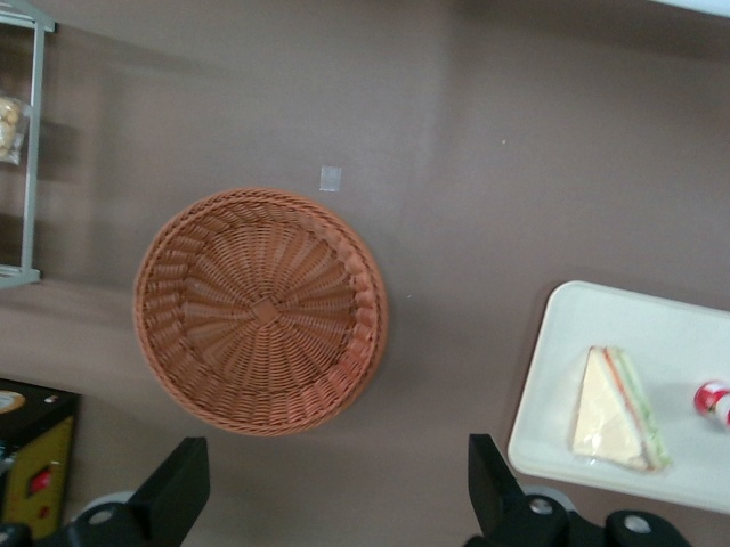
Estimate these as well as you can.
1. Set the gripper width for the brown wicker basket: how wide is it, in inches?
My estimate is 11.4 inches.
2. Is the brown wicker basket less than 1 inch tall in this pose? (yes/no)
no
